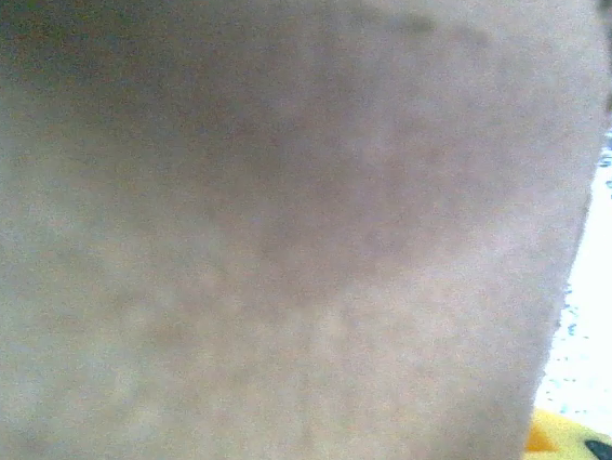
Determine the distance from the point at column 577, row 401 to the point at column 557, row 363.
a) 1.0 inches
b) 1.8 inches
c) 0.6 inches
b)
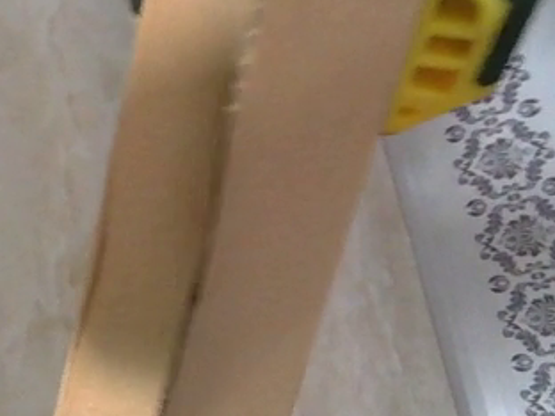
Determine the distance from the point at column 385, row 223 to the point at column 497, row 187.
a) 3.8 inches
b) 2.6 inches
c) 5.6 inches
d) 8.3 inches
a)
